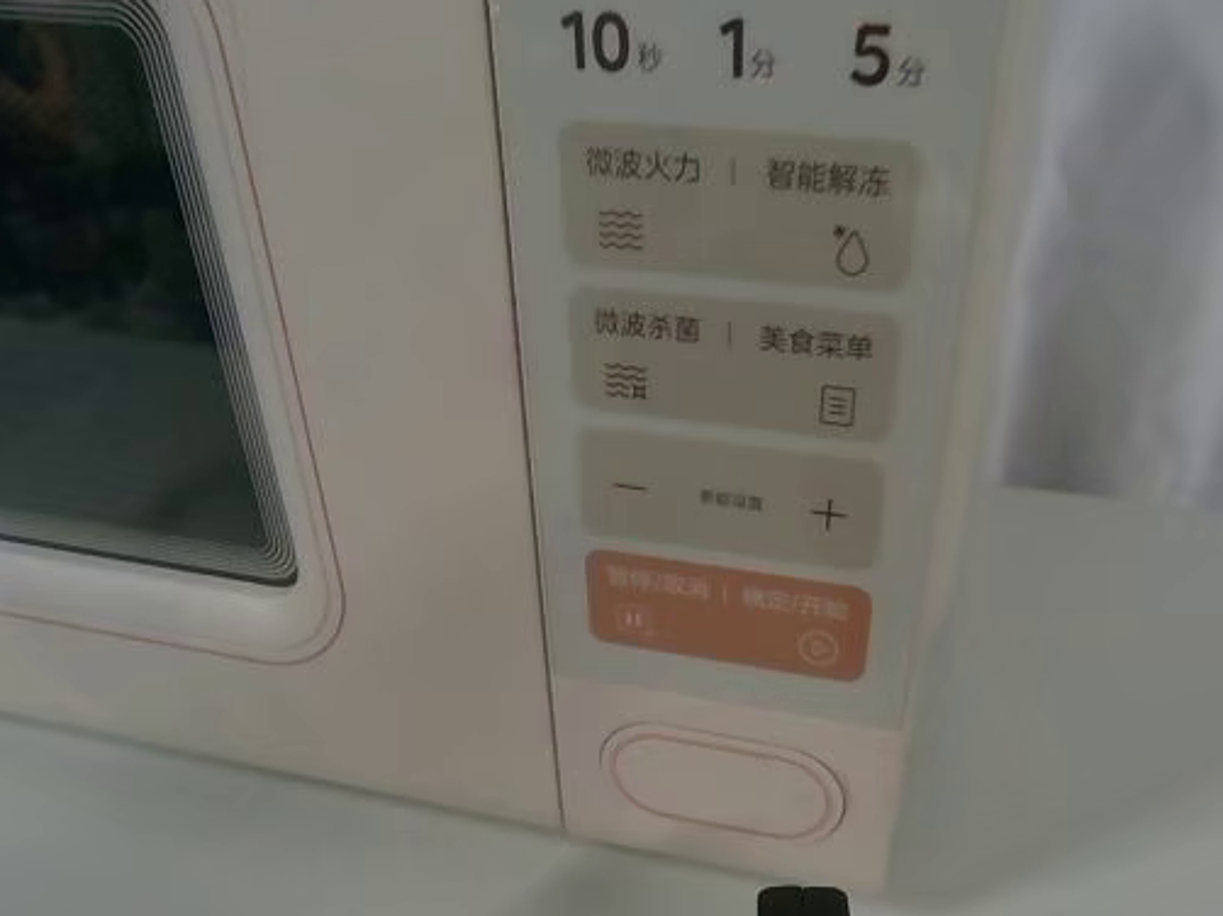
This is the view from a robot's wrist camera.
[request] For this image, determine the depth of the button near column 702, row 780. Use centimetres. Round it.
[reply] 22 centimetres.
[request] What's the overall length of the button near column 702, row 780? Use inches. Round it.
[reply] 2 inches.
